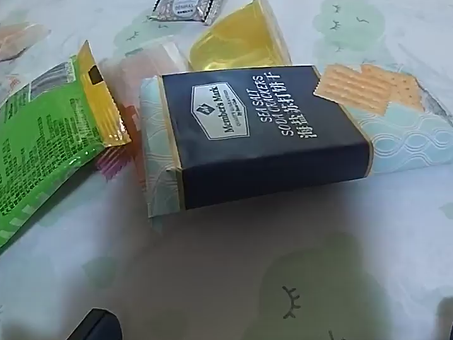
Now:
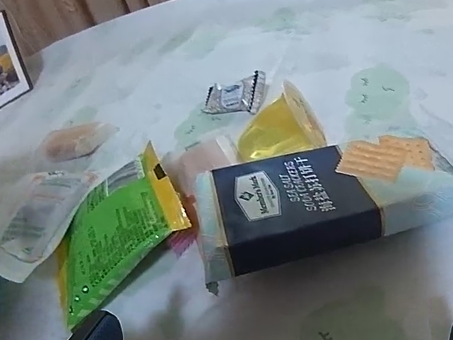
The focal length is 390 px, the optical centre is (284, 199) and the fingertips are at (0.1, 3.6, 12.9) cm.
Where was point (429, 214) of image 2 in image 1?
[419, 159]
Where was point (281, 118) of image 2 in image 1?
[246, 28]
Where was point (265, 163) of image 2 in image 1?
[228, 73]
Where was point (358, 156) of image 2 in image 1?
[338, 81]
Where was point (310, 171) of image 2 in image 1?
[283, 89]
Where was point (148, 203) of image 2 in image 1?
[78, 111]
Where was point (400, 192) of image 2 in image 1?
[390, 128]
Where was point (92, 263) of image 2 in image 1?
[4, 184]
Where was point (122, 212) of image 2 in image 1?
[46, 122]
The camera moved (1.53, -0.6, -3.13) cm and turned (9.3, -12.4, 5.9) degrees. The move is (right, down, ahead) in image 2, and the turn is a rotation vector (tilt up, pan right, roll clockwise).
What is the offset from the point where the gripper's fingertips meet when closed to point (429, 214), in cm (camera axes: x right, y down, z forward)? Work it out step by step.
Same point in image 1: (419, 159)
Lens distortion: small
Corrected for the turn = (419, 159) rotated by (-9.3, 12.4, -5.9) degrees = (519, 202)
Parallax in x = 519 - 429 = 90 px
Pixels from centre = 519 - 284 = 235 px
Depth = (focal length × move right - pixels from centre × move ahead) / parallax = (390 × 1.53 - 235 × (-3.13)) / 90 = (596.7 - (-735.55)) / 90 = 1332.25 / 90 = 14.8 cm
Right of the camera ≈ 5.8 cm
Down from the camera ≈ 0.6 cm
Offset = (right, down, depth) - fingertips = (5.8, 0.6, 14.8) - (0.1, 3.6, 12.9) = (5.7, -3.0, 1.9) cm
Between the fingers? no
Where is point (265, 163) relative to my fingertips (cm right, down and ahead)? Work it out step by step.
Same point in image 1: (228, 73)
Lens distortion: small
Corrected for the turn = (228, 73) rotated by (-9.3, 12.4, -5.9) degrees = (304, 143)
Parallax in x = 304 - 265 = 39 px
Pixels from centre = 304 - 284 = 20 px
Depth = (focal length × move right - pixels from centre × move ahead) / parallax = (390 × 1.53 - 20 × (-3.13)) / 39 = (596.7 - (-62.6)) / 39 = 659.3 / 39 = 16.9 cm
Right of the camera = (x - centre x) × depth / focal length = (265 - 284) × 16.9 / 390 = -0.8 cm
Down from the camera = (y - centre y) × depth / focal length = (163 - 199) × 16.9 / 390 = -1.6 cm
Offset = (right, down, depth) - fingertips = (-0.8, -1.6, 16.9) - (0.1, 3.6, 12.9) = (-0.9, -5.2, 4.0) cm
Between the fingers? no
